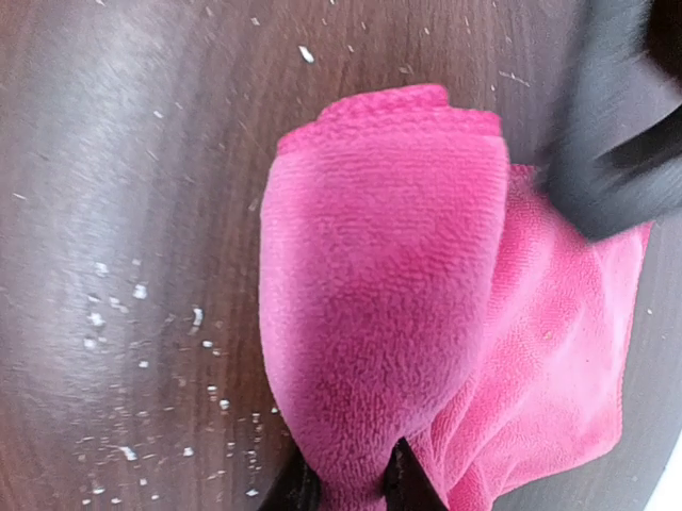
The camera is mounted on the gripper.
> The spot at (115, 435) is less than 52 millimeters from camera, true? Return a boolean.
False
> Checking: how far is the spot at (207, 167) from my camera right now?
95 millimeters
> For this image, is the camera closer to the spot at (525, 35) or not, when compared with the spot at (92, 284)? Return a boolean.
False
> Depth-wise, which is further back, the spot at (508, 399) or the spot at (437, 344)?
The spot at (508, 399)
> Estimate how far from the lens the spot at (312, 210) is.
76 millimeters
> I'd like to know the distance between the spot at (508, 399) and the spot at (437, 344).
75 millimeters
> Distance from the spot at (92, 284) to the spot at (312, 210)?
69 millimeters
